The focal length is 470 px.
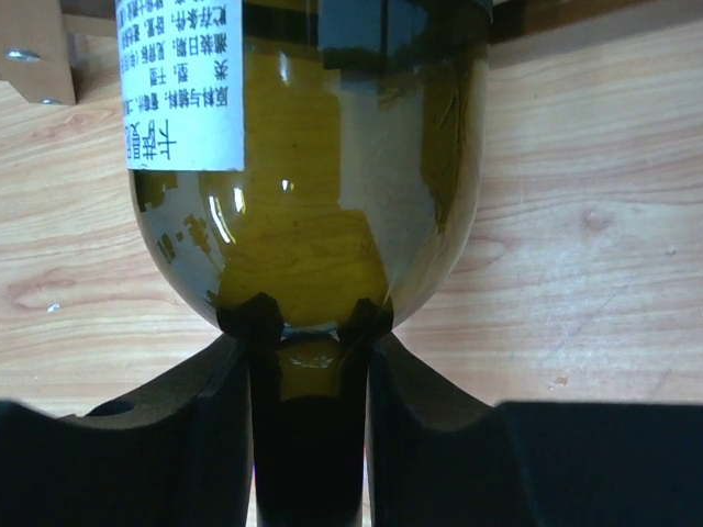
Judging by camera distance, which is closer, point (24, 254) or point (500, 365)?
point (500, 365)

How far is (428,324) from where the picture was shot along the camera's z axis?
0.618ft

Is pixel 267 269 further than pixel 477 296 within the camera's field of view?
No

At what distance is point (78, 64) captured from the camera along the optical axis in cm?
21.2

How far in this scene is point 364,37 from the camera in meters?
0.08

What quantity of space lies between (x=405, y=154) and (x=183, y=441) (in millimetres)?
64

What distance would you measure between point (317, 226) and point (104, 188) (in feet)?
0.57

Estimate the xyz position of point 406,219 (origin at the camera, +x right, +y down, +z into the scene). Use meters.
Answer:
(0.011, -0.009, 0.096)

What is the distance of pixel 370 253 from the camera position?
0.10 metres

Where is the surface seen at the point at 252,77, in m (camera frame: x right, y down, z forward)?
(-0.018, -0.033, 0.084)

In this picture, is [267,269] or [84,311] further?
[84,311]

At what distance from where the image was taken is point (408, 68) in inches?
3.49

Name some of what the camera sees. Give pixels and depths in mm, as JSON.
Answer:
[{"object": "wine bottle", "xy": [310, 165], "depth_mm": 88}]

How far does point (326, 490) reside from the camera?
114 mm

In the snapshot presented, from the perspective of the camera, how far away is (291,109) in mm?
85

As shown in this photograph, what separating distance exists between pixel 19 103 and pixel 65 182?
0.151ft

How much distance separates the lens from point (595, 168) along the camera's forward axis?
0.16 meters

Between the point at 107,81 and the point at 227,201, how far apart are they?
16.4cm
